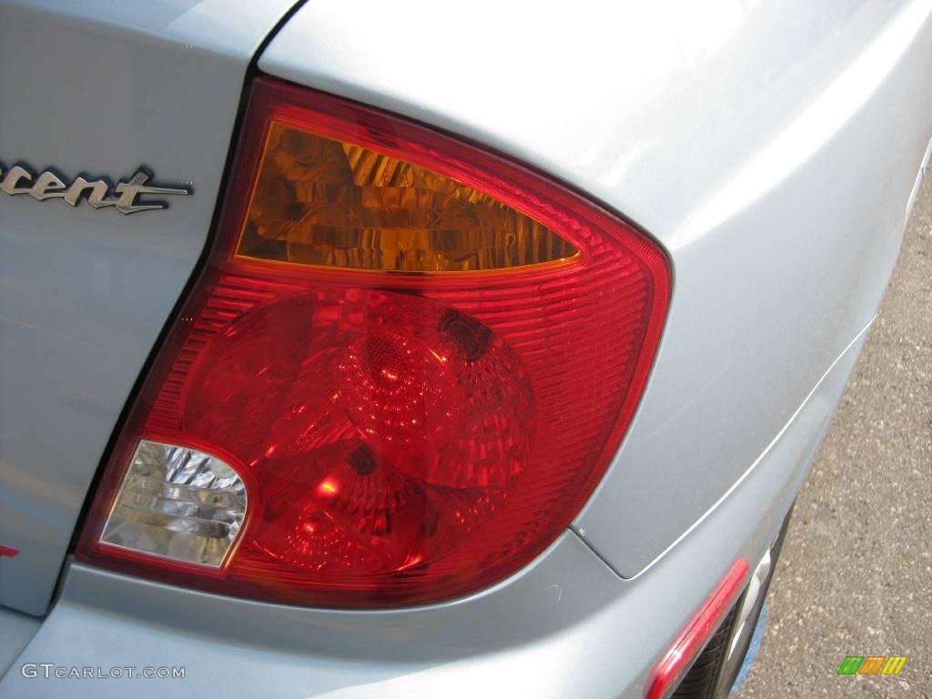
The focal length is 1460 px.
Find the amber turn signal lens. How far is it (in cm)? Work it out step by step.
Pixel: (379, 214)
Endpoints: (254, 191), (578, 249)
Apparent size = sqrt((578 - 254)**2 + (249 - 191)**2) = 329 px
Physical size ~ 16.4 cm
Distance from the camera = focal length * physical size / apparent size = 1460 * 16.4 / 329 = 72.8 cm
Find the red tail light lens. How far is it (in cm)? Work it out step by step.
Pixel: (381, 368)
Endpoints: (120, 569), (600, 209)
Apparent size = sqrt((600 - 120)**2 + (569 - 209)**2) = 600 px
Physical size ~ 31.2 cm
Distance from the camera = focal length * physical size / apparent size = 1460 * 31.2 / 600 = 75.9 cm
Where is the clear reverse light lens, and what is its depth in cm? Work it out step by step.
Pixel: (177, 504)
Endpoints: (116, 501), (244, 510)
Apparent size = sqrt((244 - 116)**2 + (510 - 501)**2) = 128 px
Physical size ~ 6.9 cm
Distance from the camera = focal length * physical size / apparent size = 1460 * 6.9 / 128 = 78.7 cm
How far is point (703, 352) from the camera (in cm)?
80.0
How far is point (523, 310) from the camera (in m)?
0.746
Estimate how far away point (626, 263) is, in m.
0.746
